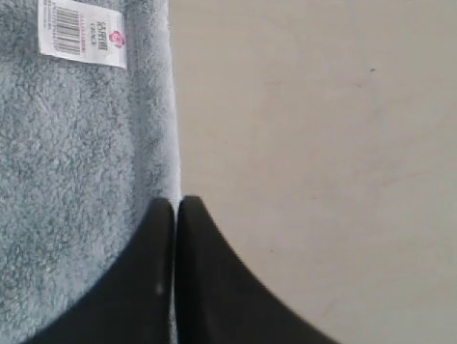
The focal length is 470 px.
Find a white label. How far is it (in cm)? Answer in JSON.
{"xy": [78, 32], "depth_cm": 22.6}
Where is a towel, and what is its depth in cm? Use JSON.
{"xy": [22, 162], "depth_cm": 21.7}
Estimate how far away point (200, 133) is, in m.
0.231
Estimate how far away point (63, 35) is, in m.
0.220
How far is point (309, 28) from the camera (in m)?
0.255
